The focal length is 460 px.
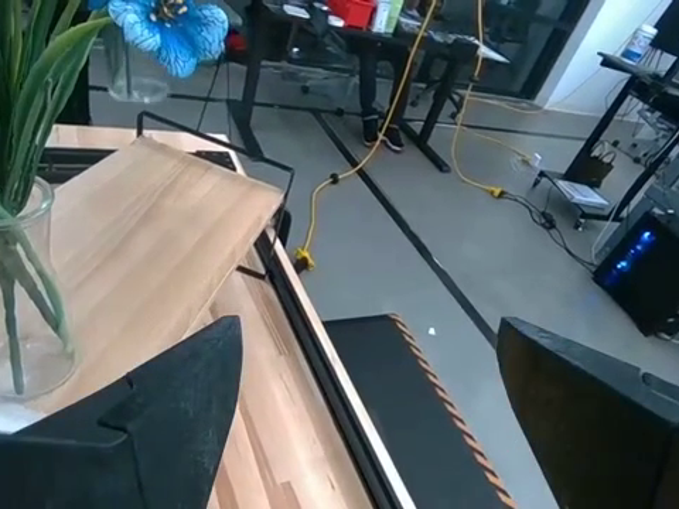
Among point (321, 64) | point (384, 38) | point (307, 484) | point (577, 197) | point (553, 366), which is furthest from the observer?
point (321, 64)

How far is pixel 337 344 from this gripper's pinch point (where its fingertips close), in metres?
1.622

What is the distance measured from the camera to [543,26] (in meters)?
4.449

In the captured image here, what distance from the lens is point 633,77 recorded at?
278.5 cm

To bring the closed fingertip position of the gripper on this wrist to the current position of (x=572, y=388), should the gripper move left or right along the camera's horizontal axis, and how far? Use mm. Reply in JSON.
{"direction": "right", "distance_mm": 30}

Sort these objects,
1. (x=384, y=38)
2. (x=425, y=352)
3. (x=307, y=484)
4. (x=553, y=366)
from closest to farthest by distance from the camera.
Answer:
1. (x=553, y=366)
2. (x=307, y=484)
3. (x=425, y=352)
4. (x=384, y=38)

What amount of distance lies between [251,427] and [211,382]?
429 mm

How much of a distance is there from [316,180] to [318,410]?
88.75 inches

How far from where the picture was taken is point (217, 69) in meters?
3.447

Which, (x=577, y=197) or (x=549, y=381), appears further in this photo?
(x=577, y=197)

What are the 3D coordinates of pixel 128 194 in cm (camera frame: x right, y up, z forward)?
(-21.8, 6.2, 47.0)

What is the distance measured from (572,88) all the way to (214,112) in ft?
12.247

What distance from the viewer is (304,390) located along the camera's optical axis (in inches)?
20.93

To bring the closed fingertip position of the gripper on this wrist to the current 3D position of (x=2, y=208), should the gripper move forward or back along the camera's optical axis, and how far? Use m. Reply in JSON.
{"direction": "forward", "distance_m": 0.101}

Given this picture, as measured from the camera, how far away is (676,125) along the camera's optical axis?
103.18 inches

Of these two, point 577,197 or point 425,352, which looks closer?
point 425,352

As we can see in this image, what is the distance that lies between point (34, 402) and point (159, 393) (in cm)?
28.0

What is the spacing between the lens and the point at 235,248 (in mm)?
459

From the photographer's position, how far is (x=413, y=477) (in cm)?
136.8

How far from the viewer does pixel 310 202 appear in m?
2.477

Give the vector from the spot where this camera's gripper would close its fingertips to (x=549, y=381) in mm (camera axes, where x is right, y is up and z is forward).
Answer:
(29, -5, -24)

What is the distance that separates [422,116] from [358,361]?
2676mm

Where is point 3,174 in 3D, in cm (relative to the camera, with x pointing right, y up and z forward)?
(-15.4, 3.7, 20.7)

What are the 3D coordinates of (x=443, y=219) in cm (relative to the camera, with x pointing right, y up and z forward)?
(61.2, 20.4, 272.2)

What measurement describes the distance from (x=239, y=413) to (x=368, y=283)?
161.3 centimetres

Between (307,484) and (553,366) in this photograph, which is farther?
(307,484)

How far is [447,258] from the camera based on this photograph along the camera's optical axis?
2.410 metres
